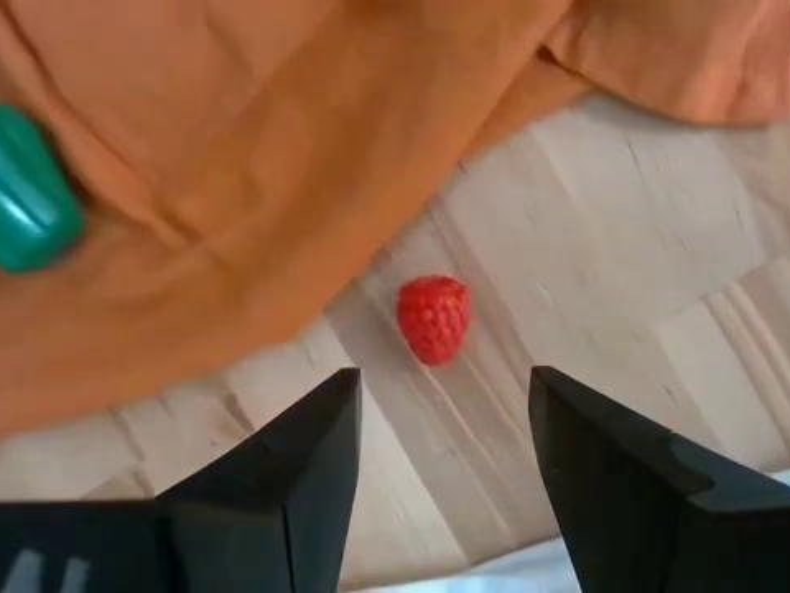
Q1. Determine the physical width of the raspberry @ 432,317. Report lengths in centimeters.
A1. Around 2.2cm.

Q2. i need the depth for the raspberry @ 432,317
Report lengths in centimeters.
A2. Around 15.7cm.

